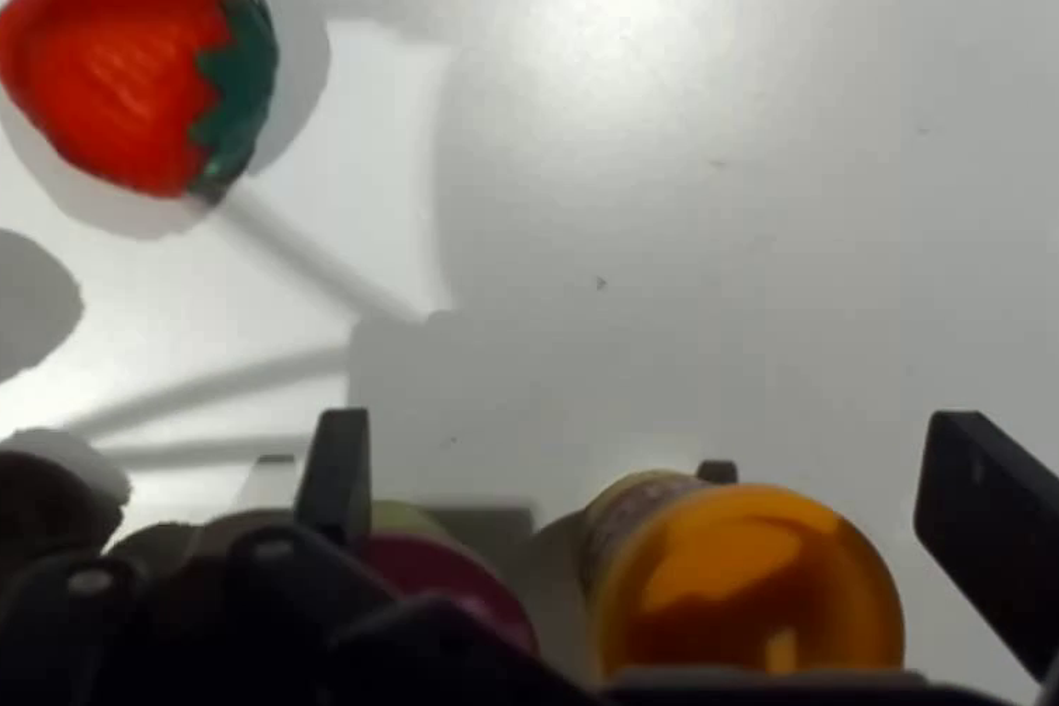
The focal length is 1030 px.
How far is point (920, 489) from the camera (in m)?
0.16
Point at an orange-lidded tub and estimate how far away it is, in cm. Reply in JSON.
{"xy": [747, 584], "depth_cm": 16.4}
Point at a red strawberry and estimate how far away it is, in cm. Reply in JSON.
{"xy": [128, 66], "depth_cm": 17.4}
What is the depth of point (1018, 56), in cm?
22.4
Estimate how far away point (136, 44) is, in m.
0.17
